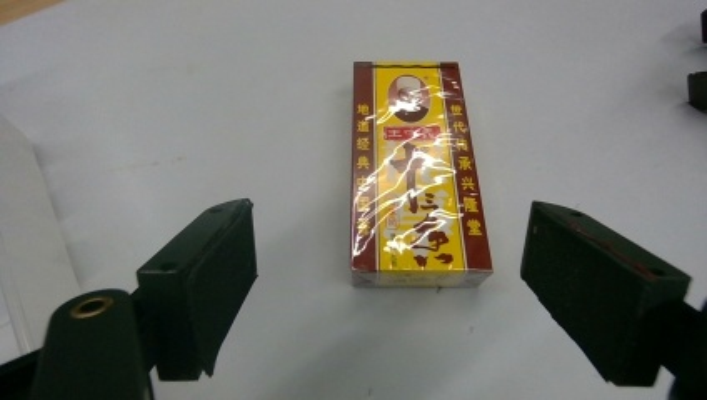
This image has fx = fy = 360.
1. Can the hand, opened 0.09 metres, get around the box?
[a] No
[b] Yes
[b]
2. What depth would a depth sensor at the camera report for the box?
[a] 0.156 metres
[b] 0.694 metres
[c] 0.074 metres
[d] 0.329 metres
[a]
